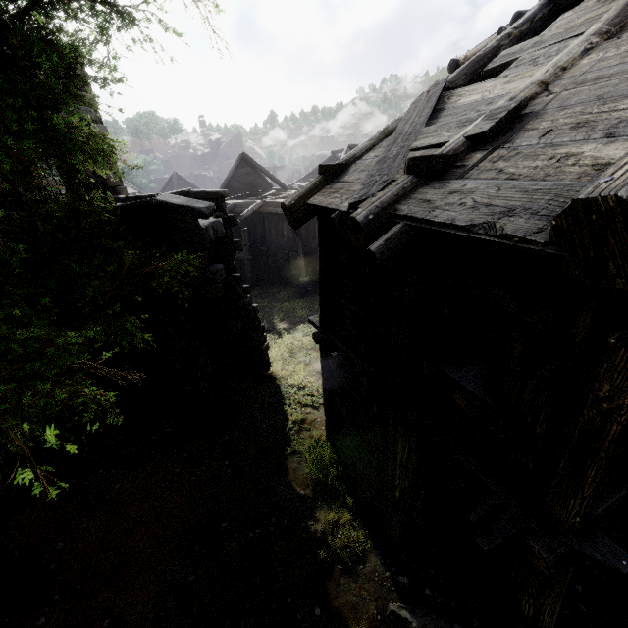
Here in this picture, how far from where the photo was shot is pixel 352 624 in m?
5.32

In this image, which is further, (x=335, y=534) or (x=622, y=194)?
(x=335, y=534)

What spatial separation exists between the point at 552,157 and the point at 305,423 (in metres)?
9.04

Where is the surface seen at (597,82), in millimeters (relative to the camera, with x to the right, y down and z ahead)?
(2664, -2175, 2955)

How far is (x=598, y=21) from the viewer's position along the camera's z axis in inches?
155

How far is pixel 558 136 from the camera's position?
2.69 m

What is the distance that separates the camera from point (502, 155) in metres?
2.99

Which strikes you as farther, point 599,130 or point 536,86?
point 536,86

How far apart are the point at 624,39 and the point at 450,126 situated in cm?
171

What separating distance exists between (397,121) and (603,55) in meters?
2.94

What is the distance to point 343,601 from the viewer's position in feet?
18.4

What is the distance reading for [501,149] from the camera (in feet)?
10.1

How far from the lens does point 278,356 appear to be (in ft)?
45.1

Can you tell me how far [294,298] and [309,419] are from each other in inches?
441

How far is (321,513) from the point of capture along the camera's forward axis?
23.4 ft

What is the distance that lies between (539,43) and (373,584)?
9.35 metres

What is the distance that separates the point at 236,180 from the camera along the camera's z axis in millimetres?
25906

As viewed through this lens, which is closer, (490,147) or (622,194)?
(622,194)

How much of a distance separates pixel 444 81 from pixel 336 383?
6.13 m

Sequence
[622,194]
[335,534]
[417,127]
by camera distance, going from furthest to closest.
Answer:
[335,534]
[417,127]
[622,194]

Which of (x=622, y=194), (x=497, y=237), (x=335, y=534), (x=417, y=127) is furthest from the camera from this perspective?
(x=335, y=534)

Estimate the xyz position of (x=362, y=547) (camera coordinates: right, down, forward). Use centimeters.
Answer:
(98, 468, 630)

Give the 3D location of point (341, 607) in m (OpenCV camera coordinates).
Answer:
(0.49, 5.18, 5.54)
